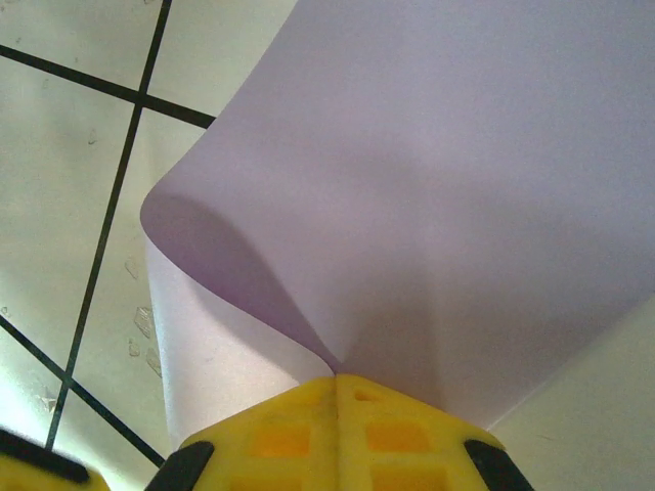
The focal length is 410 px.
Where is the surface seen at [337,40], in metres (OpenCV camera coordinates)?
(0.002, -0.050, 0.095)

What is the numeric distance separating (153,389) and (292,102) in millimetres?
94

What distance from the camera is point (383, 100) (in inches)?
3.57

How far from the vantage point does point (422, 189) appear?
8.7cm

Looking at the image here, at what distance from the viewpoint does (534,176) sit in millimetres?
77

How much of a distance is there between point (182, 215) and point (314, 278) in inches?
1.79

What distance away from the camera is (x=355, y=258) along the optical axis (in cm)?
9.2

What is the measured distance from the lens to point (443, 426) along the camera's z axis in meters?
0.07

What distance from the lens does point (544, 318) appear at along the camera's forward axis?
77mm

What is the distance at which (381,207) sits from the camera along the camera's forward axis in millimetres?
90

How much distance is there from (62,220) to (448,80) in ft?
0.44

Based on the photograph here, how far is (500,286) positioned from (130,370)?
112mm

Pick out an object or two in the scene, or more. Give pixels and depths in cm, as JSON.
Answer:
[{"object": "sheet", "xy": [430, 184], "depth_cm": 8.6}]

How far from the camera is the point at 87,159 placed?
0.447ft

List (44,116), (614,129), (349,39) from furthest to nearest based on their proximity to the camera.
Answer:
(44,116)
(349,39)
(614,129)

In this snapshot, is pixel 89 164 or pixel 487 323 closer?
pixel 487 323

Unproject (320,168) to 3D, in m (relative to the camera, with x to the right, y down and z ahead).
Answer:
(-0.002, -0.019, 0.097)

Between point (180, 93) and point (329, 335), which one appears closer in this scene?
point (329, 335)
